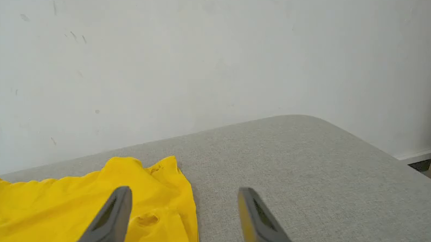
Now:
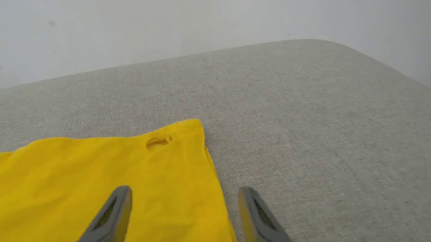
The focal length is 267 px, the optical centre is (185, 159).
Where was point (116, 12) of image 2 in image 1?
[144, 102]
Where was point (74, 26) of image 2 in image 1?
[112, 113]
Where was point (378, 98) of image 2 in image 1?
[331, 162]
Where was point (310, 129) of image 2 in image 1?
[280, 187]
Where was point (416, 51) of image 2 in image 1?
[392, 112]
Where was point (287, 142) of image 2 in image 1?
[264, 196]
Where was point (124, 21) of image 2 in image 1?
[150, 108]
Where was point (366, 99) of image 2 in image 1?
[322, 164]
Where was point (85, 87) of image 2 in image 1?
hidden
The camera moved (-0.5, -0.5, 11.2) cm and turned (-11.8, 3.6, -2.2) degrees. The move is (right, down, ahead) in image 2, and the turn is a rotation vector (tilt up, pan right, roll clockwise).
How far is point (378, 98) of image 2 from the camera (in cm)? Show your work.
Match in image 1: (331, 162)
Lens distortion: small
Without the rotation = (331, 162) rotated by (11.8, -3.6, 2.2) degrees = (313, 112)
Disparity in x = 313 - 378 = -65 px
Pixels from centre = 313 - 185 = 128 px
Depth = (focal length × move right - pixels from centre × move ahead) / disparity = (267 × (-0.5) - 128 × 11.2) / (-65) = (-133.5 - 1433.6) / (-65) = -1567.1 / (-65) = 24.1 cm
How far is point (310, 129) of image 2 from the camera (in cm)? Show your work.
Match in image 1: (280, 187)
Lens distortion: small
Without the rotation = (280, 187) rotated by (11.8, -3.6, 2.2) degrees = (261, 135)
Disparity in x = 261 - 310 = -49 px
Pixels from centre = 261 - 185 = 76 px
Depth = (focal length × move right - pixels from centre × move ahead) / disparity = (267 × (-0.5) - 76 × 11.2) / (-49) = (-133.5 - 851.2) / (-49) = -984.7 / (-49) = 20.1 cm
